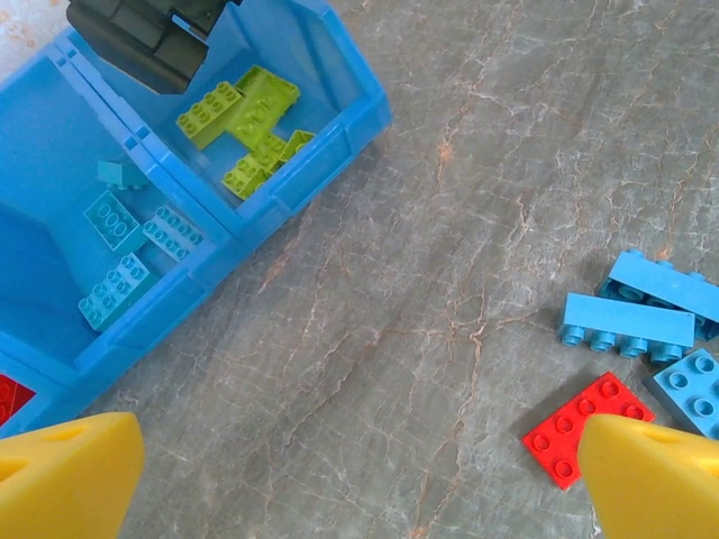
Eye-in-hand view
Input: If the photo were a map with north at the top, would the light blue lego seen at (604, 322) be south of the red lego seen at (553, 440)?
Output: no
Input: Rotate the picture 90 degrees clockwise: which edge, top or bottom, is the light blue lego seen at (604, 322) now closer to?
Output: bottom
